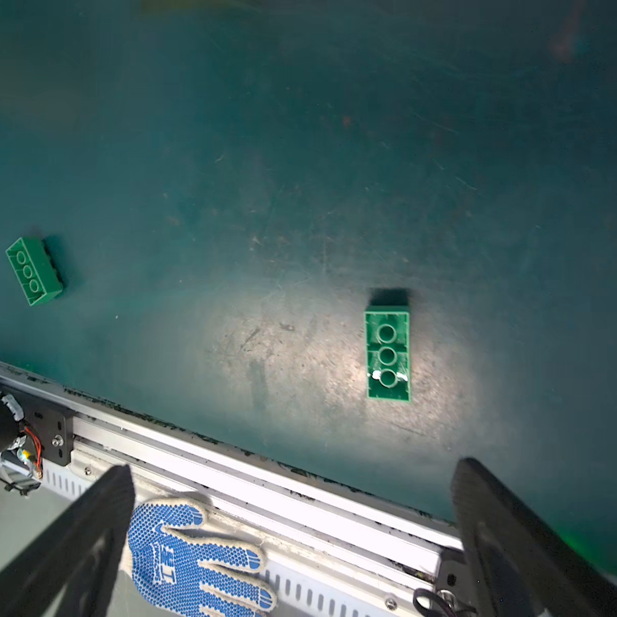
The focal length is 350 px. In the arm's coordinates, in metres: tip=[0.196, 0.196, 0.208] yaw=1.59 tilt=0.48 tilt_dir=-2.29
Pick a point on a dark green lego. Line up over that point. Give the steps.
Dark green lego: pixel (386, 320)
Going straight down, the gripper lands at: (361, 322)
Error right in the image ≈ 0.018 m
Error up in the image ≈ 0.002 m
Image right, in the arm's axes = (cos(yaw), sin(yaw)) = (cos(1.59), sin(1.59)) = (-0.019, 1.000)
Image up, in the arm's axes = (-sin(yaw), cos(yaw)) = (-1.000, -0.019)
Move = error right * image right + error up * image up = 0.018 * (-0.019, 1.000) + 0.002 * (-1.000, -0.019) = (-0.002, 0.018) m
Goal = tip + move = (0.196, 0.196) + (-0.002, 0.018) = (0.194, 0.214) m
Distance to move = sqrt((-0.002)^2 + 0.018^2) = 0.018 m
Already lined up (within 0.02 m)? 0.018 < 0.02, so yes
